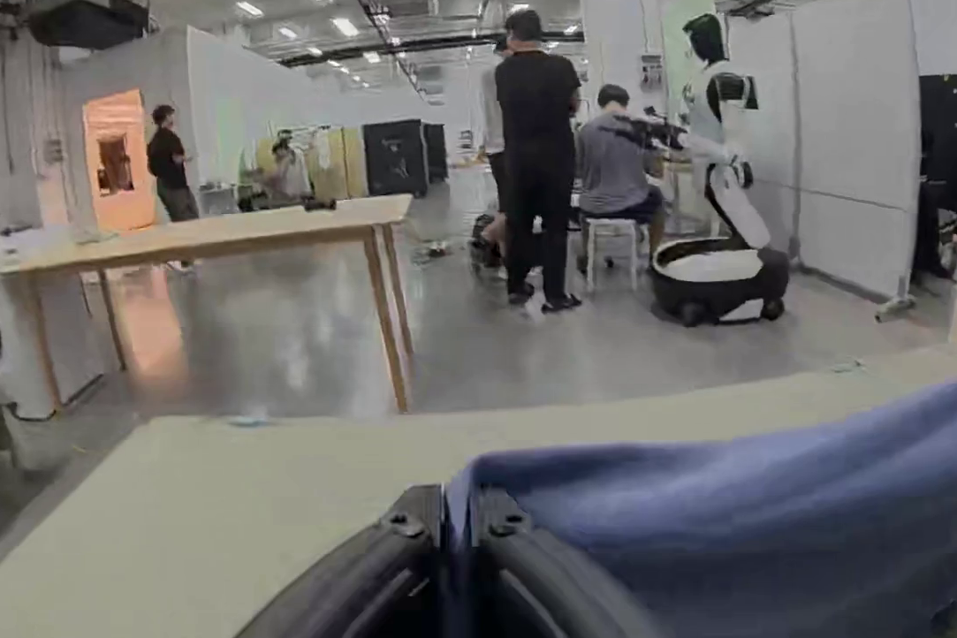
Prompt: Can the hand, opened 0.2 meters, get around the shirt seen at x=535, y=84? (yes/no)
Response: No

